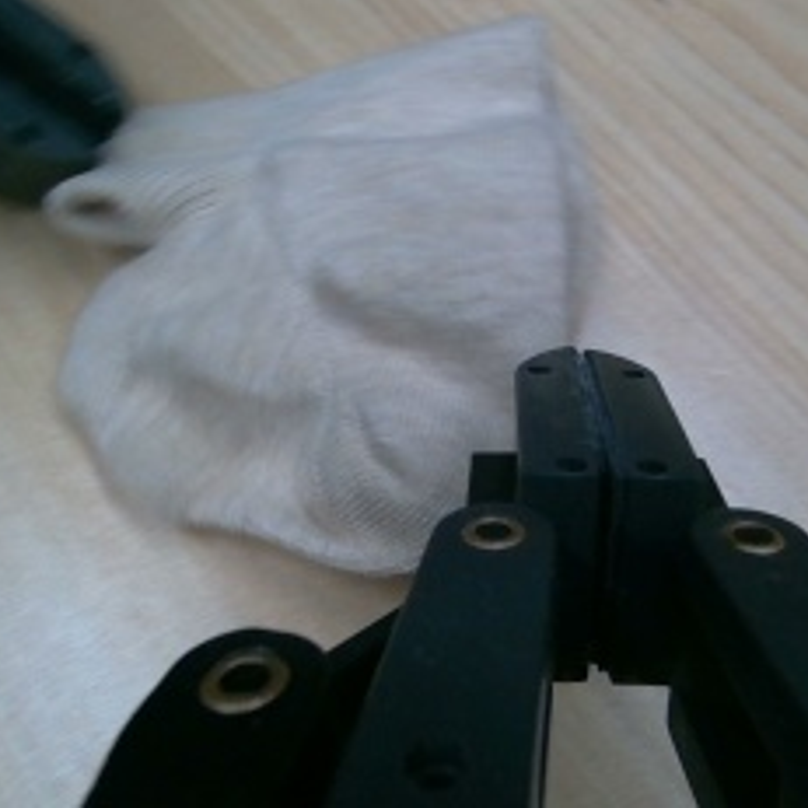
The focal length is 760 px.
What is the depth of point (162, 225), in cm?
11.5
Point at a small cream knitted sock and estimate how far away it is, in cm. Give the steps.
Pixel: (355, 204)
Edges: (65, 391), (567, 268)
Size in the image = sqrt((567 - 65)^2 + (391 - 268)^2) = 517 px
Real size ≈ 7.6 cm
Depth = focal length * real size / size in the image = 760 * 7.6 / 517 = 11.2 cm
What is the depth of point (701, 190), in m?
0.153
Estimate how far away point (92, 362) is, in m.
0.104
